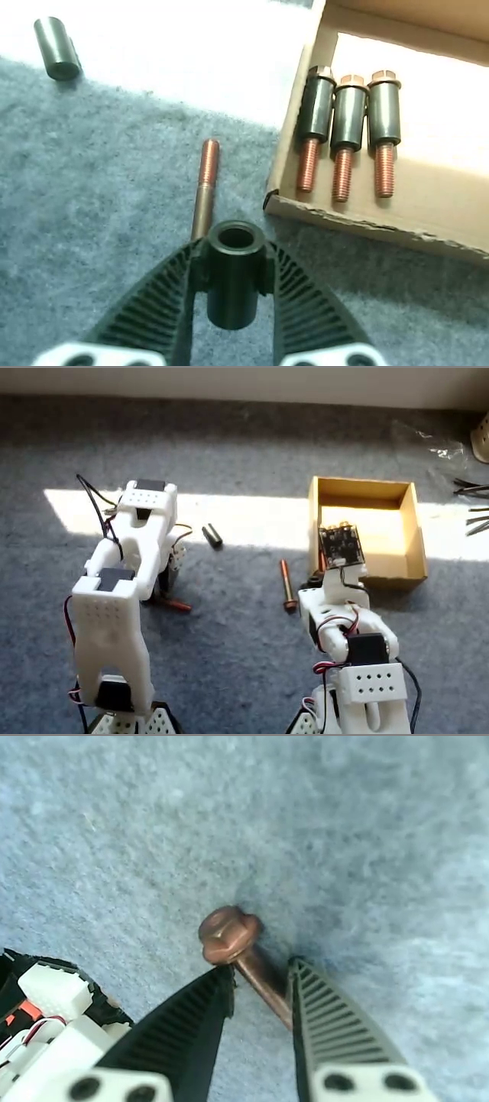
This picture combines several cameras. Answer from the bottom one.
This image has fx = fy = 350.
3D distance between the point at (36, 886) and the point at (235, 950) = 0.133 meters.
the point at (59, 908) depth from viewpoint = 0.192 meters.
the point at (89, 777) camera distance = 0.110 meters.
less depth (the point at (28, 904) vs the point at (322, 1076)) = The point at (322, 1076).
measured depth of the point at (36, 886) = 0.187 meters.
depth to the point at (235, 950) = 0.113 meters.
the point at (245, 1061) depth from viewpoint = 0.211 meters.
